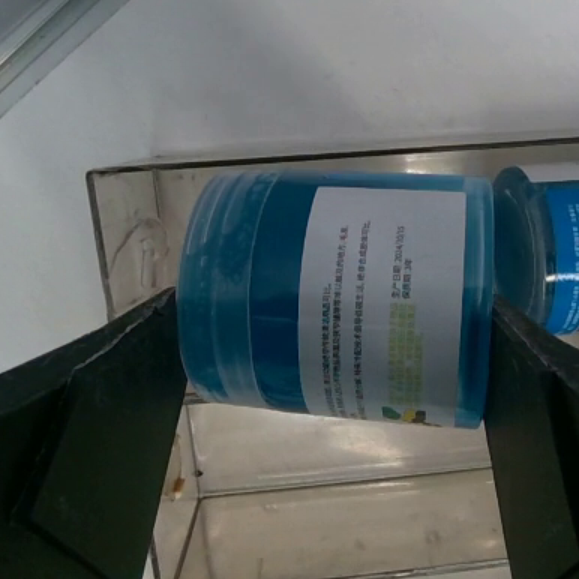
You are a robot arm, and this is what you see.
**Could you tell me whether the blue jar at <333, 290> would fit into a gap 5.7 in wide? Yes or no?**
yes

